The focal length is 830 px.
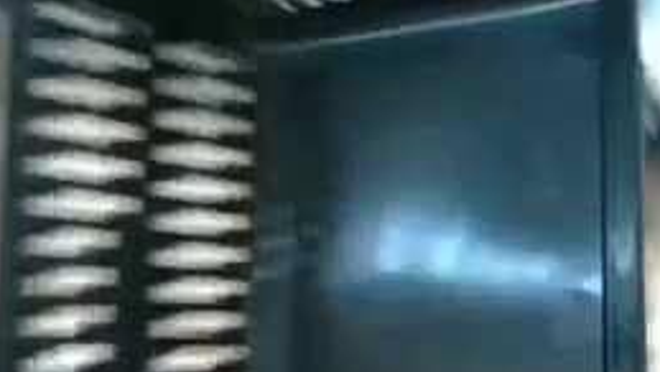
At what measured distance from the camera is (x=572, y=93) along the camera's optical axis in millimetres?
178

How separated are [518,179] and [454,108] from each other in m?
0.023

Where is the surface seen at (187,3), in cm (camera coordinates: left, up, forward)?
(3.0, 4.0, 20.6)

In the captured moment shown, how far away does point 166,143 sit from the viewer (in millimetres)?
199

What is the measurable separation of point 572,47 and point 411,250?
0.058m

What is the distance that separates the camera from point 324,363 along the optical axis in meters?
0.196

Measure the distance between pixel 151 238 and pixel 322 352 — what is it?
4.5 centimetres

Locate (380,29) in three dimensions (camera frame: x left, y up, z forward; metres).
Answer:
(-0.013, 0.037, 0.206)

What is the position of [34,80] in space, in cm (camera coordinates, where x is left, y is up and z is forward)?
(5.5, 1.9, 18.2)

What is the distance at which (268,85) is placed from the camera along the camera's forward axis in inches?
8.53

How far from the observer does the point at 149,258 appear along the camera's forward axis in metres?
0.193

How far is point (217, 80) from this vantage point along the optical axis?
210mm

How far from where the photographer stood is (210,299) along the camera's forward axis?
20.1 cm

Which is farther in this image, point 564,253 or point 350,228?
point 350,228

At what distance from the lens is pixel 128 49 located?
19.6 centimetres

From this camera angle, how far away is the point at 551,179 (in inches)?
6.95

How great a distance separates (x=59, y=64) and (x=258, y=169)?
0.160 feet

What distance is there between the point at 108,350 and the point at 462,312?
0.243 feet

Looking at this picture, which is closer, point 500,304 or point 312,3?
point 500,304

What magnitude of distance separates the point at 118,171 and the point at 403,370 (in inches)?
2.89
